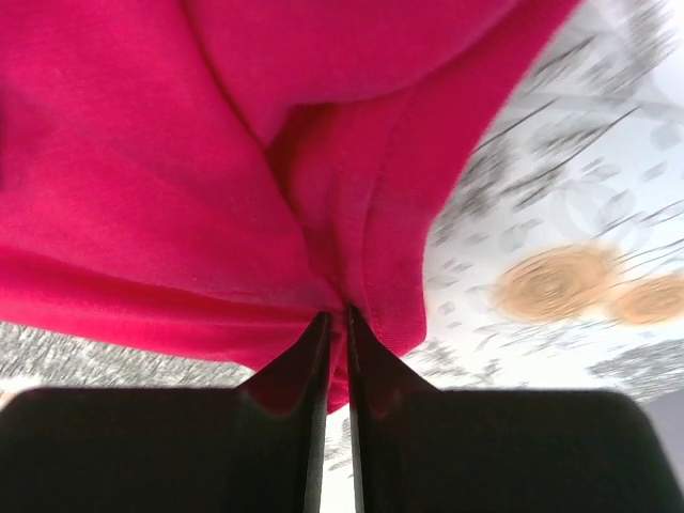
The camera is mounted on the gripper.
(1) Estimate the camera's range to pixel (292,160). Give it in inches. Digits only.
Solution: 4.3
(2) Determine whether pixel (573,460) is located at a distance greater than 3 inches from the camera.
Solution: no
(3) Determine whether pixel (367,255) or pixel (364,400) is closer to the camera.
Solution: pixel (364,400)
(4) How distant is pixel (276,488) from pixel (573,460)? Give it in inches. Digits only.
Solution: 1.8
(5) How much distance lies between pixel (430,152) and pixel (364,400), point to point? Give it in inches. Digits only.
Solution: 2.5
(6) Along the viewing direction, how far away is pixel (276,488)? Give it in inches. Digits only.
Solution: 2.5
